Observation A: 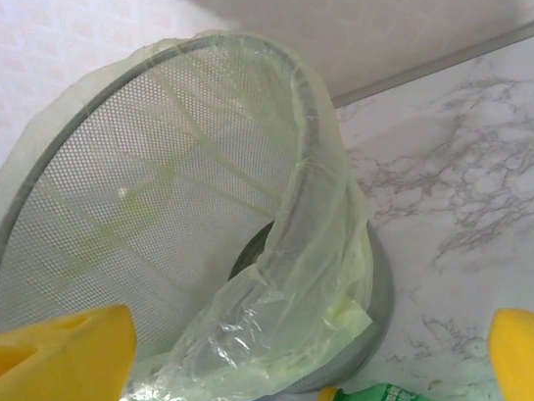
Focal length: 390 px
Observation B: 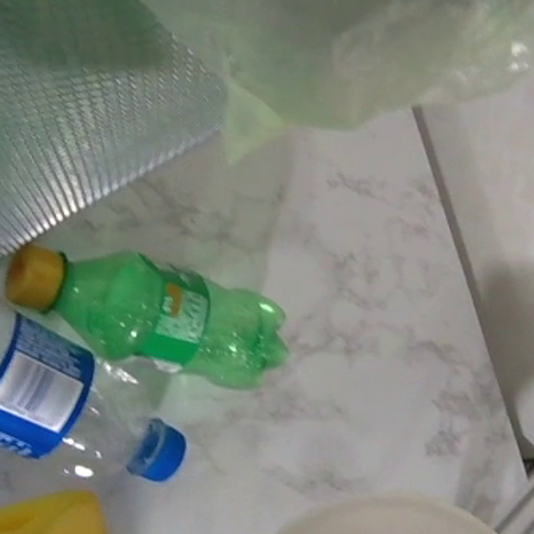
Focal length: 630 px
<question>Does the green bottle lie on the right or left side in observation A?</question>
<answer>right</answer>
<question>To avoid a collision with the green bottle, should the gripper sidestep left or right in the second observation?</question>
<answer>right</answer>
